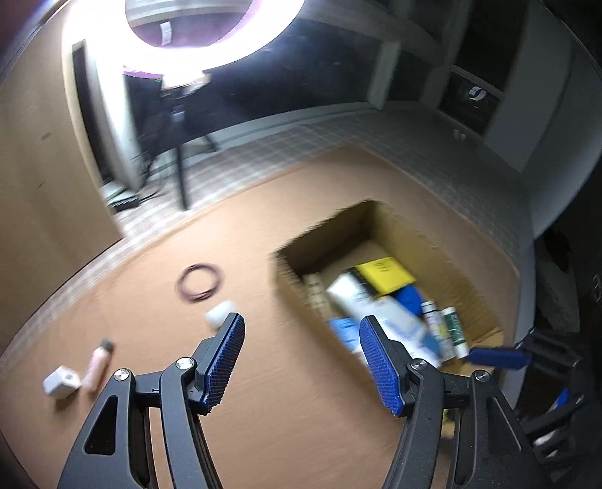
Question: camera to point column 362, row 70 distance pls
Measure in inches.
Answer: 24.7

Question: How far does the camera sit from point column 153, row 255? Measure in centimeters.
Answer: 27.3

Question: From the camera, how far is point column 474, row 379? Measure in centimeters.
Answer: 5.7

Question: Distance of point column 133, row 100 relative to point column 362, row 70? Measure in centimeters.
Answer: 75.9

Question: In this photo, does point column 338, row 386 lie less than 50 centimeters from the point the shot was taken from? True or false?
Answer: true

